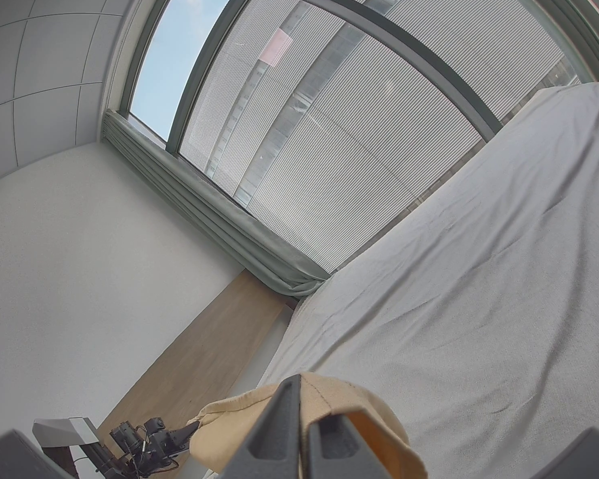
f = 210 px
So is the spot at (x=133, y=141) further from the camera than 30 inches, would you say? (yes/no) yes
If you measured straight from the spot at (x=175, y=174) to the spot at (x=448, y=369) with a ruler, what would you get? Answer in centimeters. Roughly 176.2 centimeters in a straight line.
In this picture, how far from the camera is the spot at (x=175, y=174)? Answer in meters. Roughly 1.387 meters.
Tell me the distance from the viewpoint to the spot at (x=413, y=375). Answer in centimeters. I'd say 31.6 centimeters.
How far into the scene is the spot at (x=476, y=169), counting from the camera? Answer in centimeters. Around 67.6 centimeters.
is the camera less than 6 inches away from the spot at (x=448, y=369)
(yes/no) no
